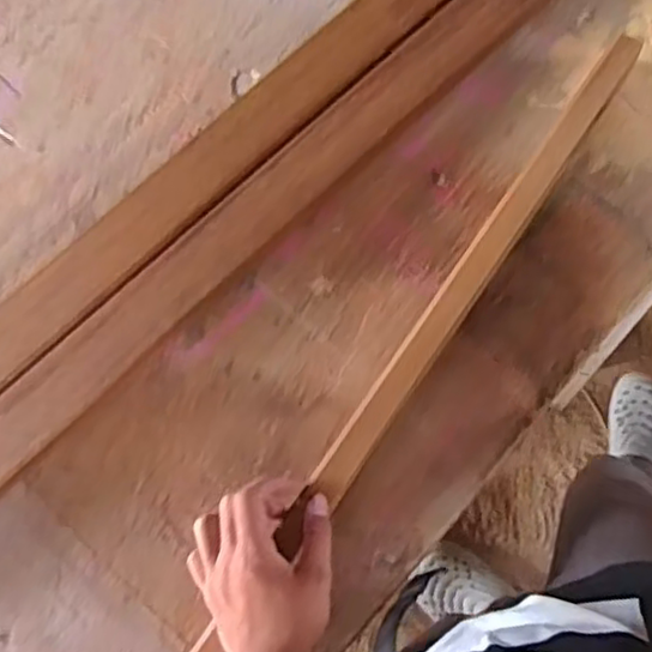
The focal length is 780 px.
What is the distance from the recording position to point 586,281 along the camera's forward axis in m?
0.725

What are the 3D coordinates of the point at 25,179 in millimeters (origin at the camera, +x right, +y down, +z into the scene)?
(-281, -148, 838)

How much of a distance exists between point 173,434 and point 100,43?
0.403 metres

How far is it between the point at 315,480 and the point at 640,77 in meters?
0.505

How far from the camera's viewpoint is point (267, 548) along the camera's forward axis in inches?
25.64

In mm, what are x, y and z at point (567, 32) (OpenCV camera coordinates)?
(249, -305, 757)

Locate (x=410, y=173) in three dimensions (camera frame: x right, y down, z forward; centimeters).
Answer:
(8.6, -15.2, 76.5)

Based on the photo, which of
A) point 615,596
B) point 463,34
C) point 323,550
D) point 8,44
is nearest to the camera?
point 615,596

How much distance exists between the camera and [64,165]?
82.8 cm

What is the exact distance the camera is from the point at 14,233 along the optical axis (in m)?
0.831

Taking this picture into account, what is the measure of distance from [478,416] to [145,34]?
0.514 metres

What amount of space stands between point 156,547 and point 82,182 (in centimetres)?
35.2

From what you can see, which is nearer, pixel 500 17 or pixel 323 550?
pixel 323 550

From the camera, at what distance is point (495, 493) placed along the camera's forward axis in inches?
55.15

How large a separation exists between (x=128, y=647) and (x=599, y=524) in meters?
0.429

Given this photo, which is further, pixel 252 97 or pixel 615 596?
pixel 252 97

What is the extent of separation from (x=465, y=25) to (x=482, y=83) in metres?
0.060

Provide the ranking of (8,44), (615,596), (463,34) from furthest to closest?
(8,44) > (463,34) > (615,596)

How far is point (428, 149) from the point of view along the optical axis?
30.12 inches

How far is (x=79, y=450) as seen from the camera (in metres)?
0.796

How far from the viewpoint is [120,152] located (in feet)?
2.702

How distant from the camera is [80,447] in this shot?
79.6 centimetres
